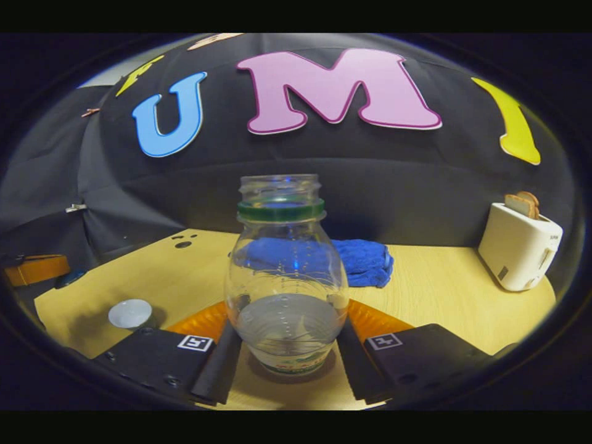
**what depth is the spot at pixel column 154, row 197 at
Roughly is fine.**
50 centimetres

**Estimate depth: the spot at pixel column 281, row 106. Roughly is fine.**
30 centimetres

**Which would the camera see as farther away: the spot at pixel column 301, row 263 or the spot at pixel column 190, row 208?**
the spot at pixel column 190, row 208

**Estimate the camera's range to the spot at pixel column 239, row 183. Roughly is fine.**
44 centimetres

**depth from camera for the spot at pixel column 306, row 282
Roughly is fine.**
8 centimetres

**How far is the spot at pixel column 306, row 282 to the spot at pixel column 190, row 208? Roughly is fine.**
58 centimetres

